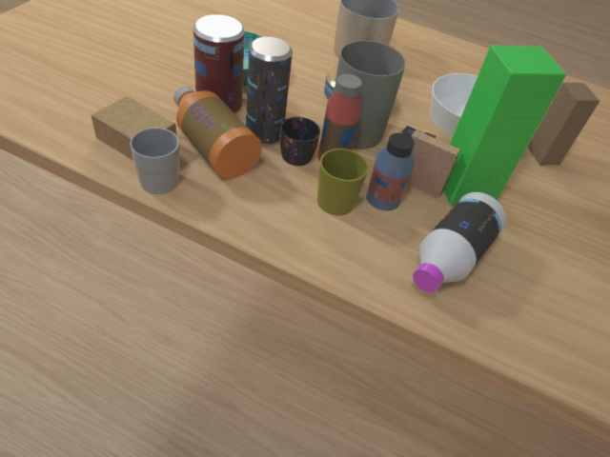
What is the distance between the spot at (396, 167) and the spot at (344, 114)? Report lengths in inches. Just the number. 3.7
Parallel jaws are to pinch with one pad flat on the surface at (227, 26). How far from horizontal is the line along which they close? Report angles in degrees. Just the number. 90
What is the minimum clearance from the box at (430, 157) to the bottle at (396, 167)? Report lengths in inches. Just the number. 0.8
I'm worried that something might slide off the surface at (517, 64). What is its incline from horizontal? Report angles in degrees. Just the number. 0
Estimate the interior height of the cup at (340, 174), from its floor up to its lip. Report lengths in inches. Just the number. 2.3
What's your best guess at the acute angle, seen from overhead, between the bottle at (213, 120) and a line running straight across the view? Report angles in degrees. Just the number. 54
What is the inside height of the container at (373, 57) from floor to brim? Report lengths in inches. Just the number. 4.5
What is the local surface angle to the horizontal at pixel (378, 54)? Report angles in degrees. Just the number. 90
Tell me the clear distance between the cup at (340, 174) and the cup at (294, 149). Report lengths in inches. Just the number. 1.7
